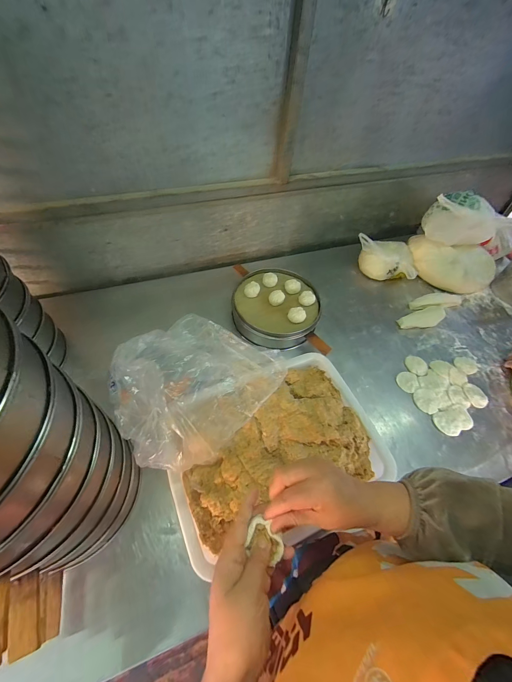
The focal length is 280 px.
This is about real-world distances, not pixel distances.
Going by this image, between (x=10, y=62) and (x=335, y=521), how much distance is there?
0.863 meters

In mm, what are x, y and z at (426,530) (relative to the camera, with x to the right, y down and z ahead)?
(175, 195, 284)

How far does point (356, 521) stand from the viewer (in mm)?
297

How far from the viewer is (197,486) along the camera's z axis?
0.449 meters

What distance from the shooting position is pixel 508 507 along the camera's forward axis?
29.0 centimetres

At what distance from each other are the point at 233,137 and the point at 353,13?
325 millimetres

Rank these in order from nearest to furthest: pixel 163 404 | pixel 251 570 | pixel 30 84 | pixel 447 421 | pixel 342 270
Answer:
pixel 251 570, pixel 163 404, pixel 30 84, pixel 447 421, pixel 342 270

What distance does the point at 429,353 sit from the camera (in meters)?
0.784

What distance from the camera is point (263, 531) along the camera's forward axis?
302 millimetres

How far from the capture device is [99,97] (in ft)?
1.780

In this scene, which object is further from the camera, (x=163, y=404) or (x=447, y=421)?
(x=447, y=421)

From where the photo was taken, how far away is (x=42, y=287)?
78.6 cm

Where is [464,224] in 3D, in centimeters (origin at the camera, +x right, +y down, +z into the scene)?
(65.8, -36.8, 87.5)

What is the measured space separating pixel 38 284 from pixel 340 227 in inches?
38.03

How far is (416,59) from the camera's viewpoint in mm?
680

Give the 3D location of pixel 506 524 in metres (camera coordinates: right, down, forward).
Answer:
(0.252, 0.185, 0.279)

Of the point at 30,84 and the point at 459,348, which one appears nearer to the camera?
the point at 30,84

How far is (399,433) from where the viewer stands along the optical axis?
0.636m

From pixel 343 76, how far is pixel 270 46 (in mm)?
197

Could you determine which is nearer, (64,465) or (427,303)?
(64,465)

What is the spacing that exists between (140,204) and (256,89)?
15.07 inches

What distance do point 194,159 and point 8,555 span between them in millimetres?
810

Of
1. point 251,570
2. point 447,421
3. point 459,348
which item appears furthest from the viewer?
point 459,348
